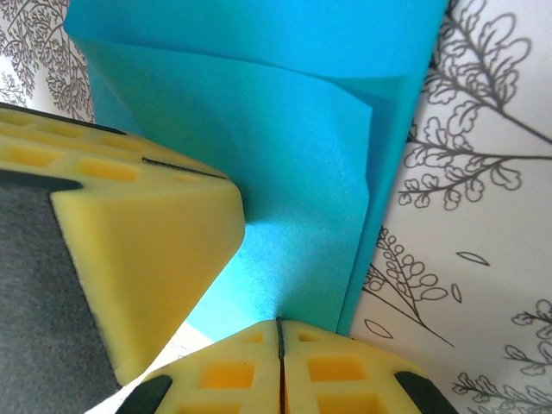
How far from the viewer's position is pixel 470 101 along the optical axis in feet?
0.163

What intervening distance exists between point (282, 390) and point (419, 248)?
37 millimetres

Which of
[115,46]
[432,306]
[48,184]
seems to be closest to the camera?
[48,184]

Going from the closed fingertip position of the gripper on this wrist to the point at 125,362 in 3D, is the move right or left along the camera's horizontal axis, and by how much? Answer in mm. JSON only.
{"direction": "left", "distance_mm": 27}

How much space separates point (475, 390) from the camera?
6.6cm

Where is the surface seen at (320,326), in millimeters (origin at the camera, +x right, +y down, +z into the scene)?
(10, 30, 83)

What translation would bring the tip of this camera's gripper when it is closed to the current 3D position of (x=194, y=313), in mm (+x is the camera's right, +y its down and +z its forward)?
(-30, 1, 21)

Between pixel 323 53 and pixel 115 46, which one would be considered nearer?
pixel 323 53

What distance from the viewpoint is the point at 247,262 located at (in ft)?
0.290

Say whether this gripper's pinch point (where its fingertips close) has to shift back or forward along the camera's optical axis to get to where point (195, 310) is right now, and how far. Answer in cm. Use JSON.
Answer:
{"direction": "forward", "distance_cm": 2.0}

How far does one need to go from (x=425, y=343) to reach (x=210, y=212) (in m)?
0.052

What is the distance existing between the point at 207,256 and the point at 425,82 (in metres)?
0.050

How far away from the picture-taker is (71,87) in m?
0.109

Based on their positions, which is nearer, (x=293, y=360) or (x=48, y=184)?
(x=48, y=184)

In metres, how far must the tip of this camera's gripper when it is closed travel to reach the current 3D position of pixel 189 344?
0.051

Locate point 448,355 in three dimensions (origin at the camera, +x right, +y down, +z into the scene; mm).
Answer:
(34, 30, 67)

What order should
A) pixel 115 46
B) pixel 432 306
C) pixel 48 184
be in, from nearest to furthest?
pixel 48 184 < pixel 432 306 < pixel 115 46

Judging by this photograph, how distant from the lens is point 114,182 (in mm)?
53

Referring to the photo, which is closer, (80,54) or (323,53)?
(323,53)

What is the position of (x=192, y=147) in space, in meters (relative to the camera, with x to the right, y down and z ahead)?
(-0.021, -0.015, 0.084)

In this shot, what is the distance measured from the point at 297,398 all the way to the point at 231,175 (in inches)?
1.90

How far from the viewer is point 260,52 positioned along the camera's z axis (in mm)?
63

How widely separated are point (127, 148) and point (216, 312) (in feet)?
0.184

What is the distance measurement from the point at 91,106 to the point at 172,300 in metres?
0.078

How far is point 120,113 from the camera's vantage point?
98 mm

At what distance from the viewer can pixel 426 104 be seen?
0.174ft

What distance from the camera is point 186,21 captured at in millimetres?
70
